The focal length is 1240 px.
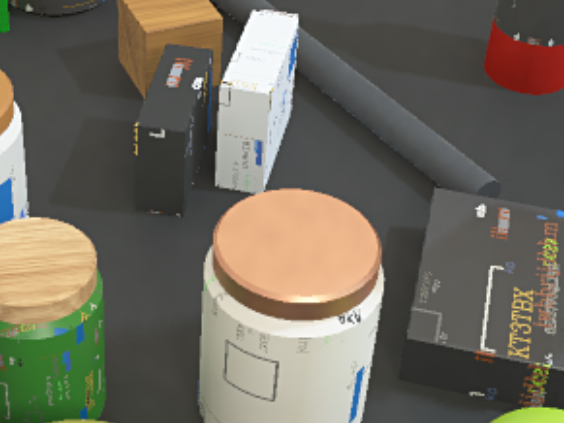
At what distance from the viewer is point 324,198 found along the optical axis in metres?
0.588

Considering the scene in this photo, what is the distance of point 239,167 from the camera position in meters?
0.755

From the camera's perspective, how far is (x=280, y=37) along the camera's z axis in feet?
2.501

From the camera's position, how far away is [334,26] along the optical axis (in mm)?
923

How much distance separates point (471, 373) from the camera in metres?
0.643

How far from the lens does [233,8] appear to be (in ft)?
2.959

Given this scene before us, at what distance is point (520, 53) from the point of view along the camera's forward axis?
0.853 meters

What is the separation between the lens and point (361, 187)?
0.779 meters

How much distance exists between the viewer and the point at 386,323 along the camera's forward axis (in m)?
0.690
